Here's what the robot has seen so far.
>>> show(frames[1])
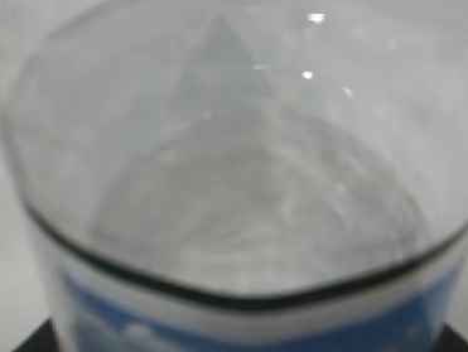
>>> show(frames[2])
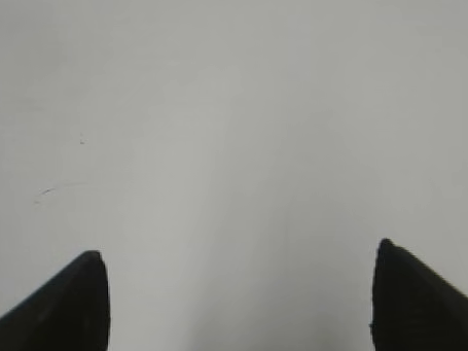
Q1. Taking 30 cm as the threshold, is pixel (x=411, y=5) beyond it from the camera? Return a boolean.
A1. true

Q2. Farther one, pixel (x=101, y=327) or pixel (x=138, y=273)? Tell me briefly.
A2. Comparing pixel (x=138, y=273) and pixel (x=101, y=327), the more distant object is pixel (x=138, y=273).

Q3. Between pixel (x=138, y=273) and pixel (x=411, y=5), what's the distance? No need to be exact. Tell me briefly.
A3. Measured in 3D, the distance from pixel (x=138, y=273) to pixel (x=411, y=5) is 37 cm.

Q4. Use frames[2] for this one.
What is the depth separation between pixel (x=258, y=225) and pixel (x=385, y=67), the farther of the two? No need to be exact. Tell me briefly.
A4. The camera's distance to pixel (x=385, y=67) is greater than its distance to pixel (x=258, y=225) by 9 cm.

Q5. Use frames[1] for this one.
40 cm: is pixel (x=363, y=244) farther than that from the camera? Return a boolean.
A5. false

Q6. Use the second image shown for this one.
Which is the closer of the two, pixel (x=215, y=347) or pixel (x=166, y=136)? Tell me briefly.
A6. Of pixel (x=166, y=136) and pixel (x=215, y=347), the one nearer the lens is pixel (x=215, y=347).

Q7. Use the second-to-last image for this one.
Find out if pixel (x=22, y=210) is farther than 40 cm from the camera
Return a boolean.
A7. false

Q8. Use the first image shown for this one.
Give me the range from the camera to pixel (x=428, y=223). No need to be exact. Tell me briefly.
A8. Pixel (x=428, y=223) appears at a camera distance of 24 cm.

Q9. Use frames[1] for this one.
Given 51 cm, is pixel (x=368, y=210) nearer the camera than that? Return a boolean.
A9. true

